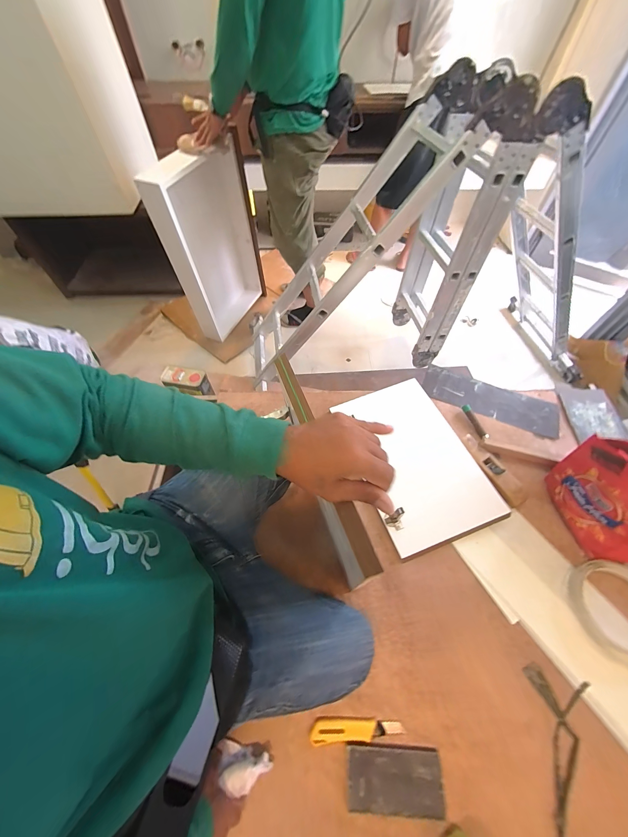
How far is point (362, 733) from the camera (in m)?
0.567
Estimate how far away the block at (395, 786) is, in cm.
53.9
